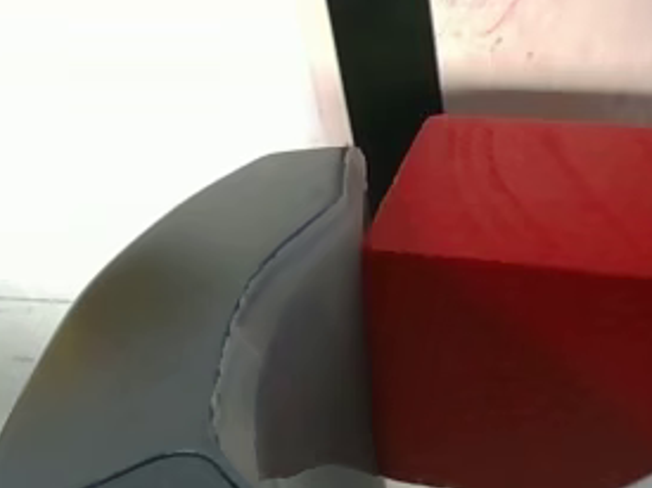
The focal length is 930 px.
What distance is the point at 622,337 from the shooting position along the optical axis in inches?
4.22

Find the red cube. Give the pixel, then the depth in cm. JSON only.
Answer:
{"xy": [534, 294], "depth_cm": 10.8}

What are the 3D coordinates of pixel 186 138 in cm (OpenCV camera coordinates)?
(-2.8, -2.1, 18.6)

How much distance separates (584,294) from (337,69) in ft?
0.250

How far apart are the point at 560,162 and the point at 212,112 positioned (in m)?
0.078

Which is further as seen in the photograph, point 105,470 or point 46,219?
point 46,219

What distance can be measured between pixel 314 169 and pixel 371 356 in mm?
26

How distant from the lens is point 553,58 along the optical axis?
154 millimetres

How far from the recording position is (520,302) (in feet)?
0.359

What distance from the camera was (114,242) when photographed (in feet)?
0.685

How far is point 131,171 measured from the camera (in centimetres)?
19.5

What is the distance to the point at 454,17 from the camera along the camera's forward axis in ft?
0.507

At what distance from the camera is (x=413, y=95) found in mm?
166

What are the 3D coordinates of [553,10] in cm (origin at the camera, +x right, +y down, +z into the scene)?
(3.7, -3.8, 14.9)

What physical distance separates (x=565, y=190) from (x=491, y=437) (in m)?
0.034

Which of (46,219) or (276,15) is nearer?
(276,15)

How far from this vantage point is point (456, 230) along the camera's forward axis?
0.374 ft

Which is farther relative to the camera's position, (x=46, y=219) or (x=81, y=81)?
(x=46, y=219)
